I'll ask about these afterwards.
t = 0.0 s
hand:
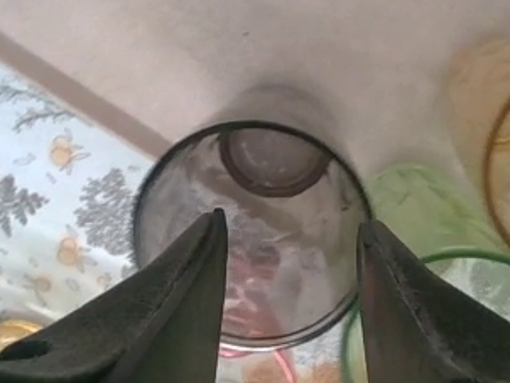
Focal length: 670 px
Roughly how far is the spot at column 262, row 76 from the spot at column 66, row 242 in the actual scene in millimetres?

149

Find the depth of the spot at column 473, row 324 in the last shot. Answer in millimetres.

85

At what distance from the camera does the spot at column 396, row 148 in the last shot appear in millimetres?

352

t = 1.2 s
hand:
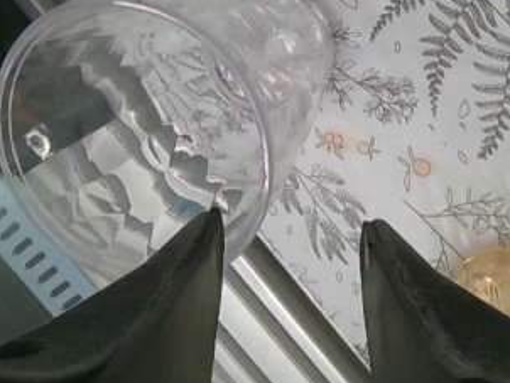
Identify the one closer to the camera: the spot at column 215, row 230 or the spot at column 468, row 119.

spot at column 215, row 230

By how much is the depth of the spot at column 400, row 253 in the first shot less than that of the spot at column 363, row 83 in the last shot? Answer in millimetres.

178

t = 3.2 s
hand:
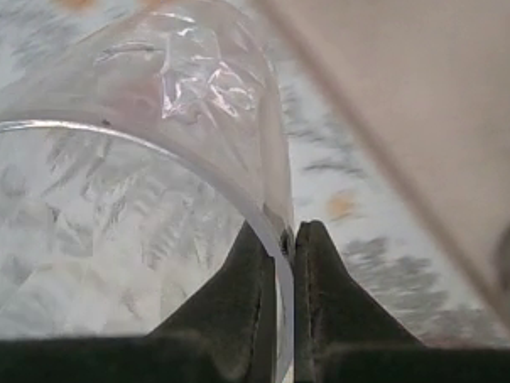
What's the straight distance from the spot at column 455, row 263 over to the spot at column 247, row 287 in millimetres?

294

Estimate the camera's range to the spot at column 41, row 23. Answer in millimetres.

356

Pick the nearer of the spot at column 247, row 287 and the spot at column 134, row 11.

spot at column 247, row 287

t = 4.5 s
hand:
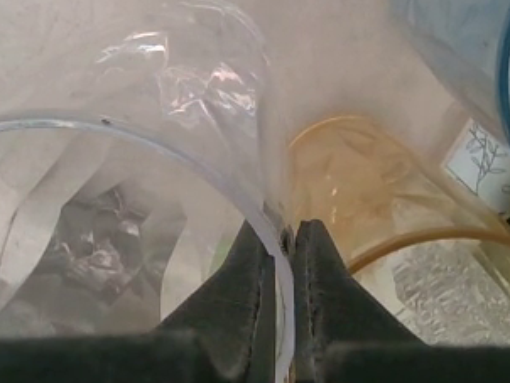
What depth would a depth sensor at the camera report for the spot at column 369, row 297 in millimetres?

96

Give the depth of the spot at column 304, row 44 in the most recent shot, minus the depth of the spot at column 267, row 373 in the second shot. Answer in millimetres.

-96

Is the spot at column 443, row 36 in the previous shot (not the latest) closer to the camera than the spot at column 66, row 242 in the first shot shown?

Yes.

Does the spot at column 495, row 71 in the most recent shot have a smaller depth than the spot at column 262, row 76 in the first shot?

Yes.

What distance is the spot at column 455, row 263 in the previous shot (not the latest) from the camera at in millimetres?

371

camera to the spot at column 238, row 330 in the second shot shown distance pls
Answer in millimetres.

372

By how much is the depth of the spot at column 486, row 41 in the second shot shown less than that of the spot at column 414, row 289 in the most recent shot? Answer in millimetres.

63

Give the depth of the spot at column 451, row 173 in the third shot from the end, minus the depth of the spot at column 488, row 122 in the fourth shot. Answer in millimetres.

129

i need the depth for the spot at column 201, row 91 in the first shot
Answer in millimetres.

351

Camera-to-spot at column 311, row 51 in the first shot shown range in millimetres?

339

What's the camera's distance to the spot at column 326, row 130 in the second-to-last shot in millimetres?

357

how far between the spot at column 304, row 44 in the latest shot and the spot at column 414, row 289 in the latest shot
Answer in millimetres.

137

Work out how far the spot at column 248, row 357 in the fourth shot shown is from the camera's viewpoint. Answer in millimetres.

75

